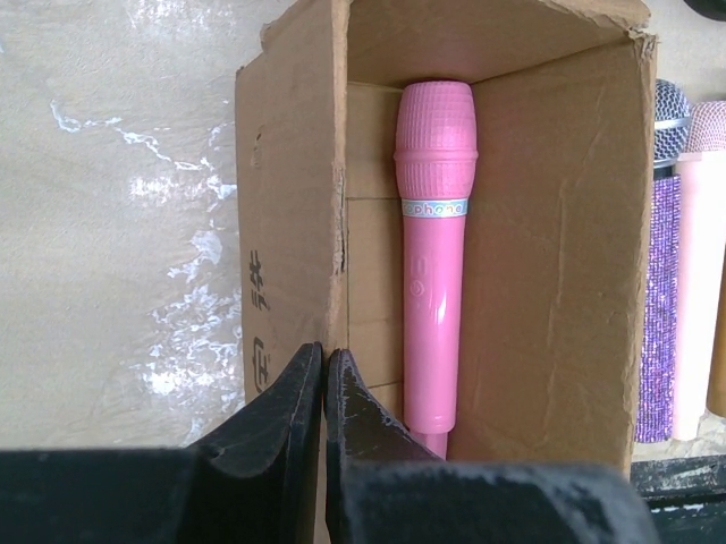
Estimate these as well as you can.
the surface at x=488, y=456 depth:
0.287 m
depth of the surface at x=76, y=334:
0.275 m
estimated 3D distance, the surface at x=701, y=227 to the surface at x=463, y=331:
0.170 m
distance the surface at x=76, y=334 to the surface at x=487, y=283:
0.235 m
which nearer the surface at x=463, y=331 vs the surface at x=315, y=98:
the surface at x=315, y=98
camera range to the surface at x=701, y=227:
0.314 m
